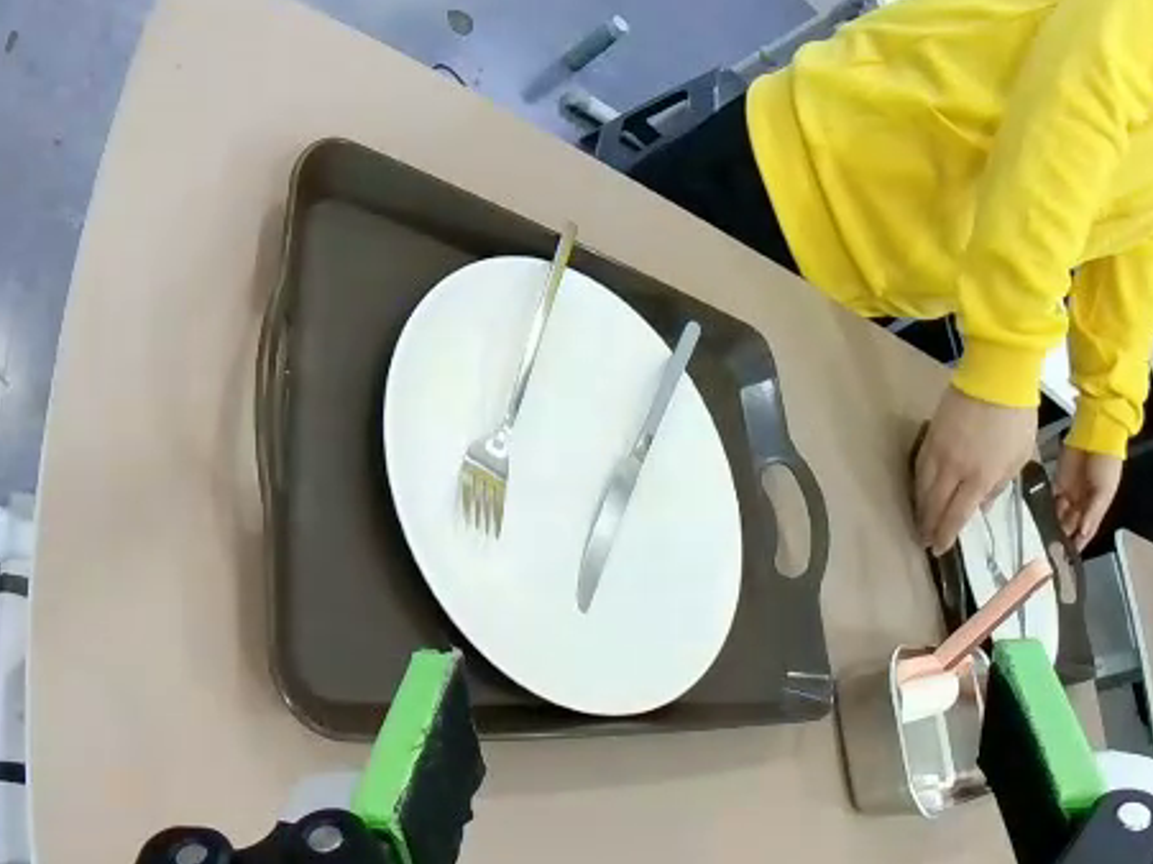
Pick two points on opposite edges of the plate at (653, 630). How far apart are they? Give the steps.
Real size: about 25.3 cm
Edges: (462, 269), (663, 705)
Size in pixels = sqrt((663 - 462)^2 + (705 - 269)^2) = 480 px
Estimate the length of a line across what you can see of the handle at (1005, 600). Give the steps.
Real size: about 10.5 cm
Edges: (941, 661), (1046, 563)
Size in pixels = sqrt((1046 - 941)^2 + (661 - 563)^2) = 144 px
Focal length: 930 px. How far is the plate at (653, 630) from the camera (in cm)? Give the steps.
Distance from the camera = focal length * real size / size in pixels = 930 * 25.3 / 480 = 49.0 cm
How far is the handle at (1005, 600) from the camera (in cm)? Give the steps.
Distance from the camera = focal length * real size / size in pixels = 930 * 10.5 / 144 = 67.8 cm
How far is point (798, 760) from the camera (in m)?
0.59
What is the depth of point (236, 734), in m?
0.32
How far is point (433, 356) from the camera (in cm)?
44.1
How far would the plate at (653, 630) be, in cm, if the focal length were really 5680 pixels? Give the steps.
Distance from the camera = focal length * real size / size in pixels = 5680 * 25.3 / 480 = 299.4 cm
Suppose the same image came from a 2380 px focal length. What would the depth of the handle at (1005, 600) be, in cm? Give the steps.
Distance from the camera = focal length * real size / size in pixels = 2380 * 10.5 / 144 = 173.5 cm
